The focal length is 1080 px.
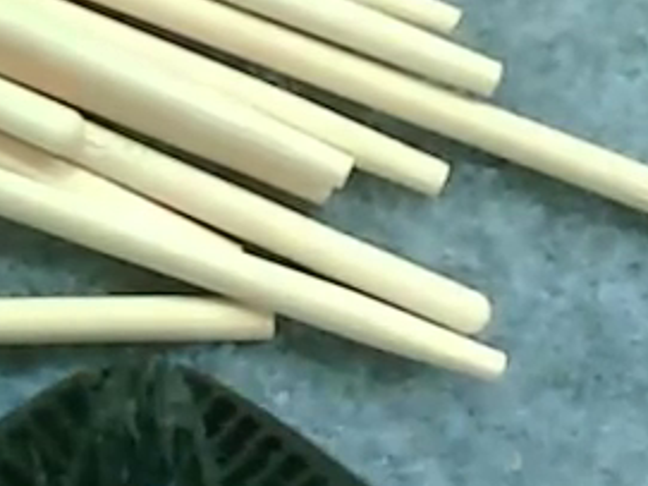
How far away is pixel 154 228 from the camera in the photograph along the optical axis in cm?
13.1

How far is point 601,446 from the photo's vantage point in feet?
0.467

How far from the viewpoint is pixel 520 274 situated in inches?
5.63

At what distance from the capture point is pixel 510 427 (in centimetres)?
14.1

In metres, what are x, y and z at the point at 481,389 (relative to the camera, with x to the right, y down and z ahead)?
(0.020, 0.018, 0.141)

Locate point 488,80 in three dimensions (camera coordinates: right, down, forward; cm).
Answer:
(2.0, -2.0, 13.5)

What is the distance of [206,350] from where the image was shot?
0.136m

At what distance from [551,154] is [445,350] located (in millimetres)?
28

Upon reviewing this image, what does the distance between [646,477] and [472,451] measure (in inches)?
0.88

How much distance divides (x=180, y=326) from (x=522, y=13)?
0.203ft

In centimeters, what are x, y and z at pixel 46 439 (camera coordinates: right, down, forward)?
(-2.6, 1.9, 10.2)

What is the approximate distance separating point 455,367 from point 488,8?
1.88 inches

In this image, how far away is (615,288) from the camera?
0.145 metres

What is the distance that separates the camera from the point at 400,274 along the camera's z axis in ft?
0.448

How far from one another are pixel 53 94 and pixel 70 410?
0.143 feet

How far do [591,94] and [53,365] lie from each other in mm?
79

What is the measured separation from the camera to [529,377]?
0.142 metres

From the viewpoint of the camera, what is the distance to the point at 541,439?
0.464 feet
